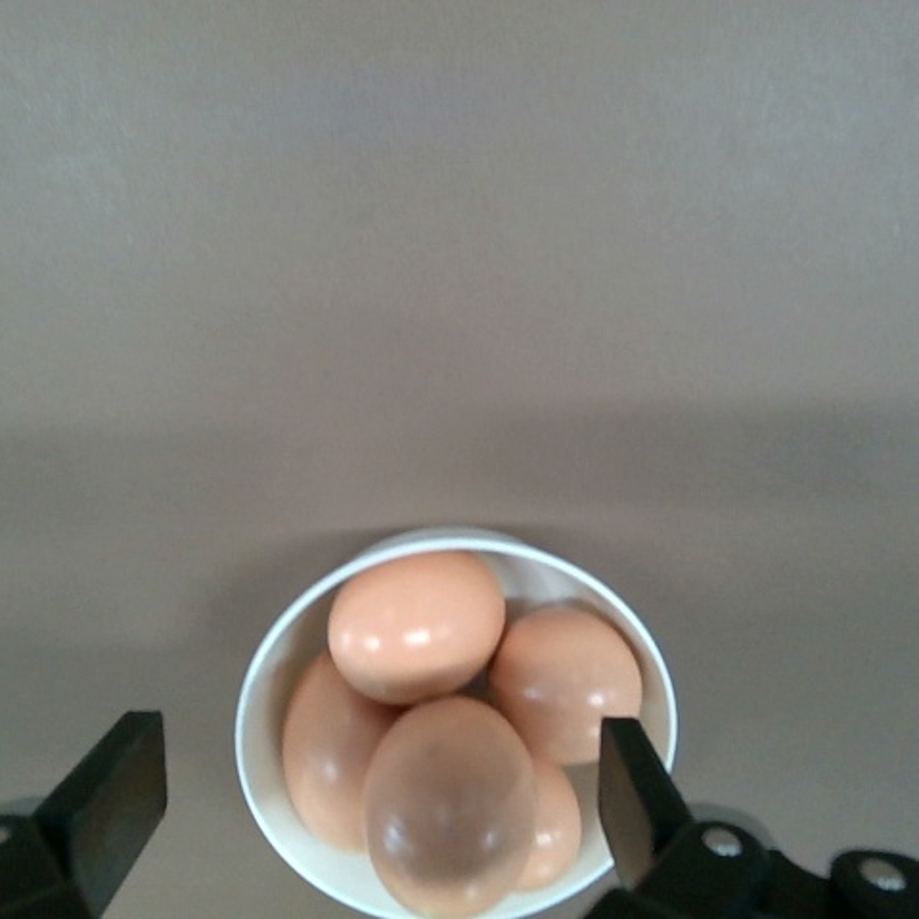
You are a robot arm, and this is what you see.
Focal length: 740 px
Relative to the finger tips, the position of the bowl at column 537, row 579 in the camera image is higher.
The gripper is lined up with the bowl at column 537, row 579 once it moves 4cm right and 2cm up.
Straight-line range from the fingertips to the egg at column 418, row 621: 3cm.
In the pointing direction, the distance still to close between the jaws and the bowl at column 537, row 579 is 6cm.
